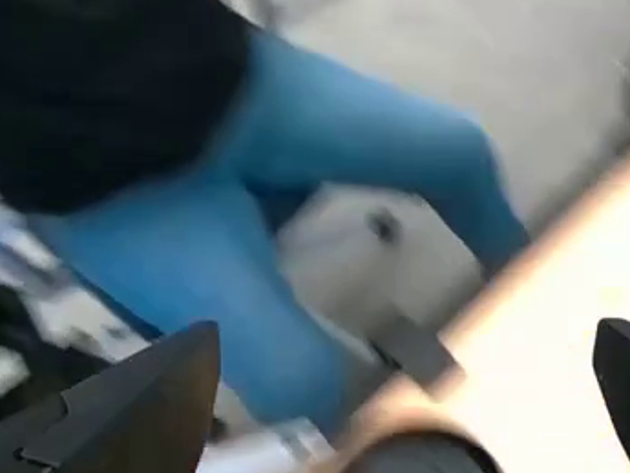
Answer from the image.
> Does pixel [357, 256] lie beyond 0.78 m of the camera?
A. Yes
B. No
A
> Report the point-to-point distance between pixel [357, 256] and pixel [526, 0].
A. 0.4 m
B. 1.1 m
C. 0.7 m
B
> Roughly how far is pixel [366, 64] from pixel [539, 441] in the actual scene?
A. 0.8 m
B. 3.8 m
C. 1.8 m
C
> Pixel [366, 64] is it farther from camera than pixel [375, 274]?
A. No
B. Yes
B
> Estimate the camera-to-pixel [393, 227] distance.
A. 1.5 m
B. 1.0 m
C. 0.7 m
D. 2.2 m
A
